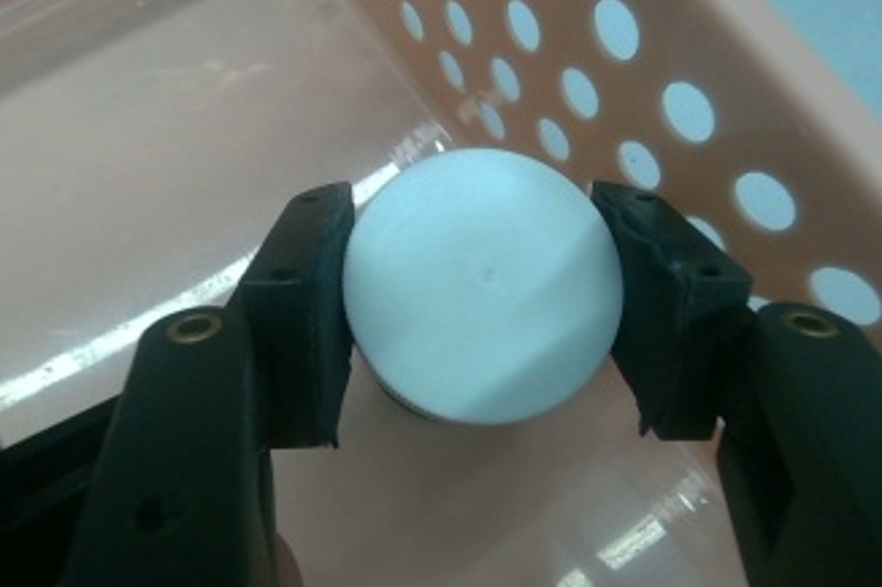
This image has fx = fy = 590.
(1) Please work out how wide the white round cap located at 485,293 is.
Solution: The white round cap located at 485,293 measures 4.0 centimetres across.
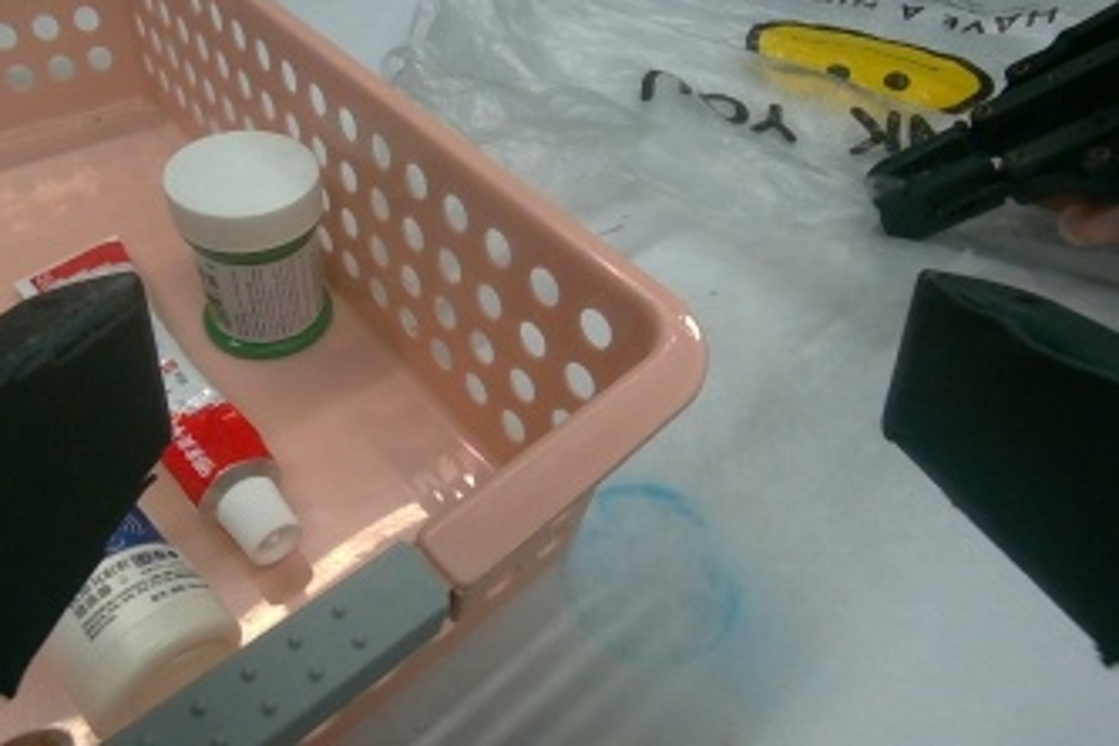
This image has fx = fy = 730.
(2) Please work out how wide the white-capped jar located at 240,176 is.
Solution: The white-capped jar located at 240,176 measures 3.2 centimetres across.
